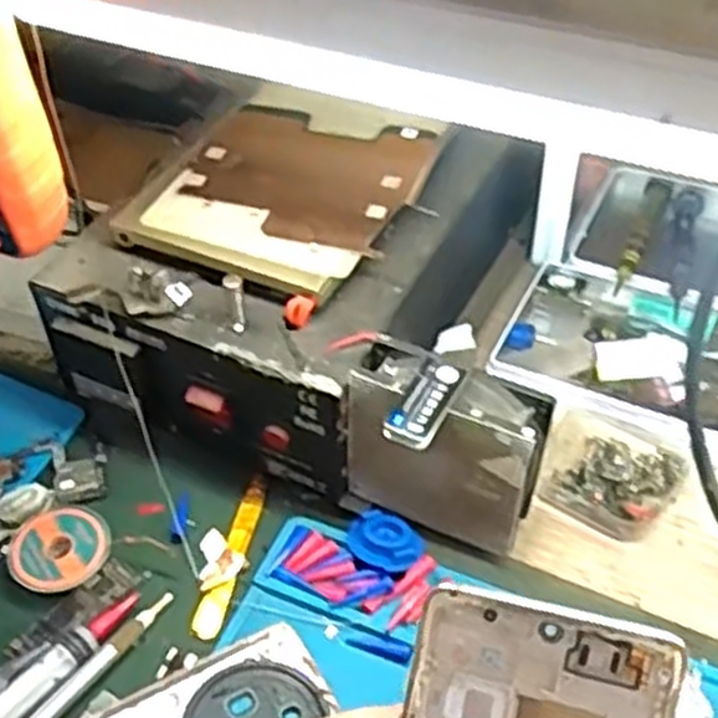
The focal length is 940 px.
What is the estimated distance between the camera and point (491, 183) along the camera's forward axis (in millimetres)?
480

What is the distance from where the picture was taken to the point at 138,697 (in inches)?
14.83

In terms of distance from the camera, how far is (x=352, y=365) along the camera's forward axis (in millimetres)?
402

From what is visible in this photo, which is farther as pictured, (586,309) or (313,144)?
(586,309)

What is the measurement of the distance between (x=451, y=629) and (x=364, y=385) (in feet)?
0.440

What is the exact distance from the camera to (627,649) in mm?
270

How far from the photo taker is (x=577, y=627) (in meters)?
0.275

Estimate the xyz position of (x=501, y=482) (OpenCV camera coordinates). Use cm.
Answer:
(6.1, 5.3, 40.5)

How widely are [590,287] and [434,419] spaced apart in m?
0.222

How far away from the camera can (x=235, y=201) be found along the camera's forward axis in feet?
1.459

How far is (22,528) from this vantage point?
1.407ft

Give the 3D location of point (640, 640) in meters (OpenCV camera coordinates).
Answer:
(0.080, 0.080, 0.270)

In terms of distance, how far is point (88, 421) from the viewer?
1.603 feet

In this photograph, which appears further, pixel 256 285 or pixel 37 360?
pixel 37 360

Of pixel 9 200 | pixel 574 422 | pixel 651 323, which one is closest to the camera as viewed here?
pixel 9 200

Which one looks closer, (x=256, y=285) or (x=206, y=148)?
(x=256, y=285)

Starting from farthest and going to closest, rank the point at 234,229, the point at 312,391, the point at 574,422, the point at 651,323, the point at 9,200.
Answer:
the point at 651,323 > the point at 574,422 > the point at 234,229 > the point at 312,391 > the point at 9,200

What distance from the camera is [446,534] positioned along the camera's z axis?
1.406 feet

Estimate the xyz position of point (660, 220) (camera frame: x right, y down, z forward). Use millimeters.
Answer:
(181, -83, 582)

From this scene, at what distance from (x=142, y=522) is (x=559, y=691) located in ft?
0.788

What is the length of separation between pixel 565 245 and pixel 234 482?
0.787 ft

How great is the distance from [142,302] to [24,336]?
0.175 meters

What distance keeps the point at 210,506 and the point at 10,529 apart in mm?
94
